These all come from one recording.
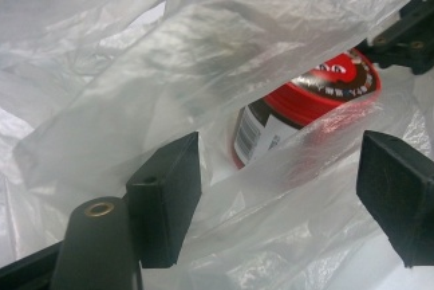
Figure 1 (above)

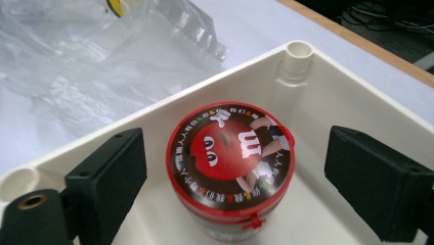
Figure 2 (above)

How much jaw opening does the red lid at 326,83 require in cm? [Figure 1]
Roughly 2.1 centimetres.
